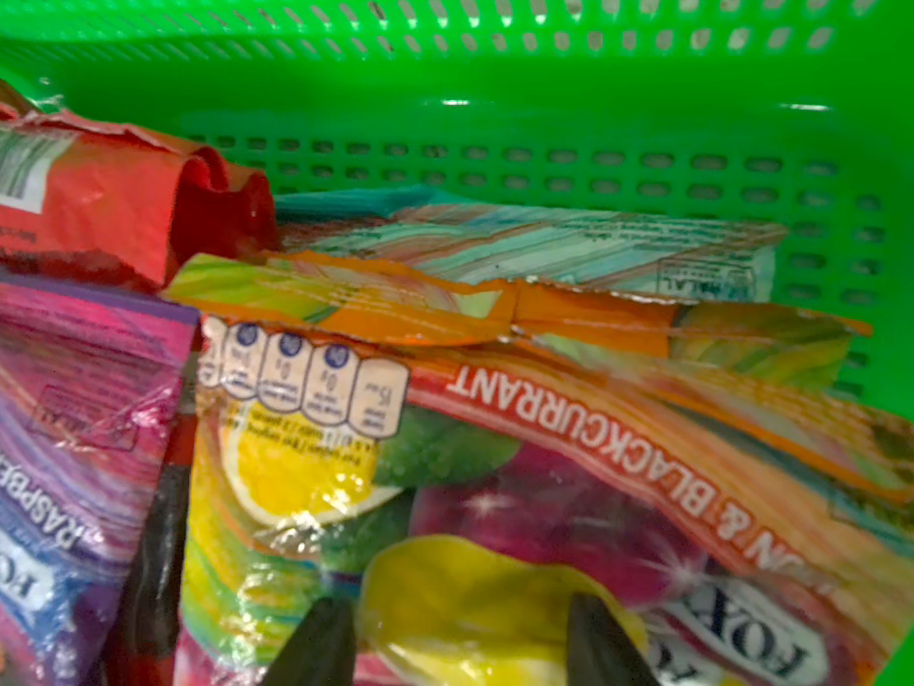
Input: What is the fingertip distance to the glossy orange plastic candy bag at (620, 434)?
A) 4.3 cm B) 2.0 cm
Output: A
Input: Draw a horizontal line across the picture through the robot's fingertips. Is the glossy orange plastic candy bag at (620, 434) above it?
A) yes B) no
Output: A
